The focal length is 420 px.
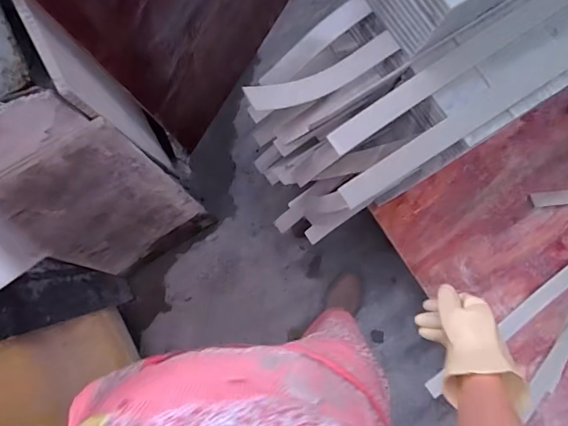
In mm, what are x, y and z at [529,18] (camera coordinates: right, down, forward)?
(373, -295, 628)

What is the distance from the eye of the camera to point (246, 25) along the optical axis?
107.0cm

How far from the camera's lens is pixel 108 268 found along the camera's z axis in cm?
101.7

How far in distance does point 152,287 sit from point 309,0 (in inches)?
37.46

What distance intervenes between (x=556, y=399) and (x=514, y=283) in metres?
0.276

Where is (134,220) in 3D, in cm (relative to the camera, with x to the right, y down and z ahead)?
(-32.5, 1.7, 90.4)

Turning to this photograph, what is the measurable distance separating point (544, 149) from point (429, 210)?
1.111ft

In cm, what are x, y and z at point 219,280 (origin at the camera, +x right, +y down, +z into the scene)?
(-18.2, 18.9, 116.8)

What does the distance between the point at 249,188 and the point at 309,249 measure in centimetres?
24.8

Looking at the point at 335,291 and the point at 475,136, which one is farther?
the point at 335,291

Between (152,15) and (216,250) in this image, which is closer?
(152,15)

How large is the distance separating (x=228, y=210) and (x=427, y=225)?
1.781 feet

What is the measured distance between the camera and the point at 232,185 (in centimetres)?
119.9

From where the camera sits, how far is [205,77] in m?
1.018

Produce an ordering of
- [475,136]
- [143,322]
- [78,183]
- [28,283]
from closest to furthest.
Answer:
[475,136]
[78,183]
[28,283]
[143,322]

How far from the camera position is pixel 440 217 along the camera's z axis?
3.338ft

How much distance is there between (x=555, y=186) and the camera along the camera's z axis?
1.041 m

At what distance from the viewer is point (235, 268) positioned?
1.179 meters

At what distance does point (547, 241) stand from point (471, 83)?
0.605 meters

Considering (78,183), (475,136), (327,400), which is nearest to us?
(327,400)

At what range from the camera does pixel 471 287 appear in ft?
3.314

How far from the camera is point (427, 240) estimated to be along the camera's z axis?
1.016 m

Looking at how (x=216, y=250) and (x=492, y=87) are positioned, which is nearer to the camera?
(x=492, y=87)
